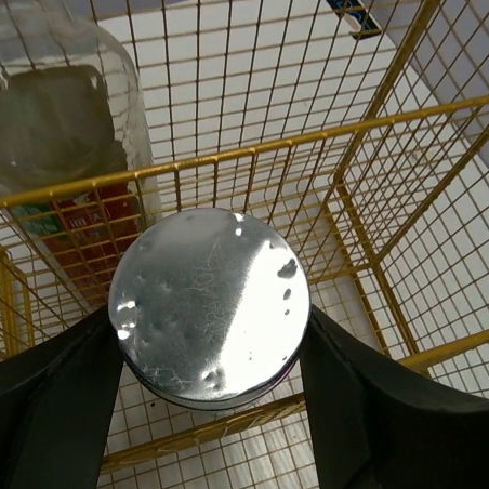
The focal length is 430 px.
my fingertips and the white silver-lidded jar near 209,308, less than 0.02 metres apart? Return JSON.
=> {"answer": false}
